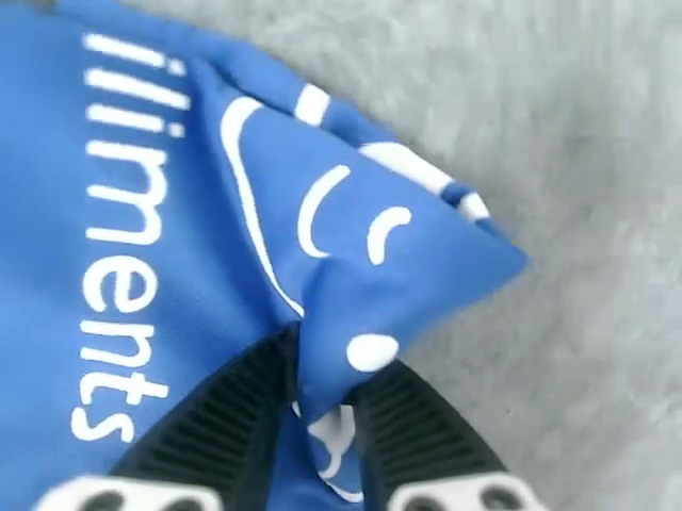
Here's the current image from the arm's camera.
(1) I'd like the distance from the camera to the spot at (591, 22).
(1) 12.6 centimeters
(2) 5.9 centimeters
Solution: (1) 12.6 centimeters
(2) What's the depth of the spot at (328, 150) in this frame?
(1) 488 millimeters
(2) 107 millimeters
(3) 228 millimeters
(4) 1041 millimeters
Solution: (2) 107 millimeters
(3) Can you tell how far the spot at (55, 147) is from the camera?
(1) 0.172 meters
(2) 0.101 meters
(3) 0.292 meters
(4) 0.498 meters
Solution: (2) 0.101 meters
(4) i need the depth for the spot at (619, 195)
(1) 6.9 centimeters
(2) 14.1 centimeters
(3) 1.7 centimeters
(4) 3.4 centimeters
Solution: (2) 14.1 centimeters
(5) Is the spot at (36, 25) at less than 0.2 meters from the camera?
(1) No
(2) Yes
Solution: (2) Yes
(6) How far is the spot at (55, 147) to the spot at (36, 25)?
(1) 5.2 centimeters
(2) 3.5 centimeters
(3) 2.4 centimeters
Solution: (3) 2.4 centimeters
